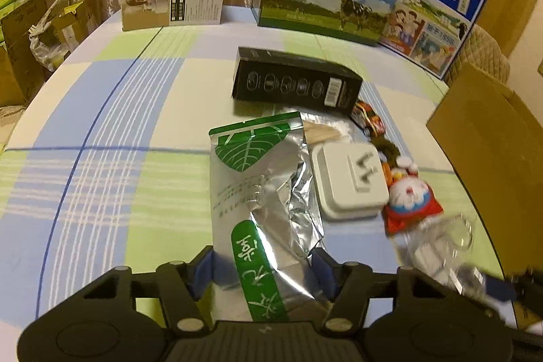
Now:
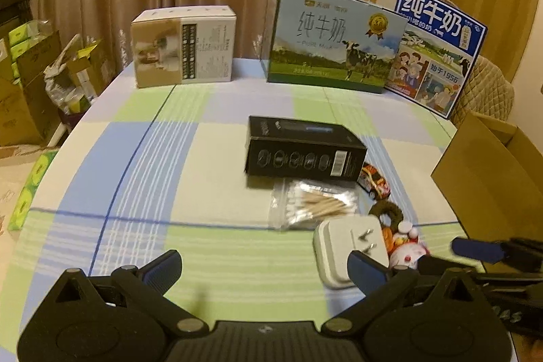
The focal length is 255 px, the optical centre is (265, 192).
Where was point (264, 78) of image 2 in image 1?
[255, 23]
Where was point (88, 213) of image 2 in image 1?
[63, 146]
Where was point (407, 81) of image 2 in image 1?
[402, 38]
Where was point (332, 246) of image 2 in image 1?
[328, 172]
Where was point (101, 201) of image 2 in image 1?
[77, 134]
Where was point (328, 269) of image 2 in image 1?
[323, 197]
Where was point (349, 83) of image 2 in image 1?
[343, 33]
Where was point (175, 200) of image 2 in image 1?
[156, 127]
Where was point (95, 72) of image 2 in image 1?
[81, 27]
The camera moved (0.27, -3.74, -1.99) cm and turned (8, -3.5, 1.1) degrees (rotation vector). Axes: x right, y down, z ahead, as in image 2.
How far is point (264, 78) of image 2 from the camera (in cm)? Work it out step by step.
Same point in image 1: (255, 23)
Lens distortion: too large to triangulate
Depth by eye ≈ 47.4 cm
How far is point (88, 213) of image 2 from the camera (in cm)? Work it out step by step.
Same point in image 1: (63, 146)
Lens distortion: too large to triangulate
Depth by eye ≈ 22.8 cm
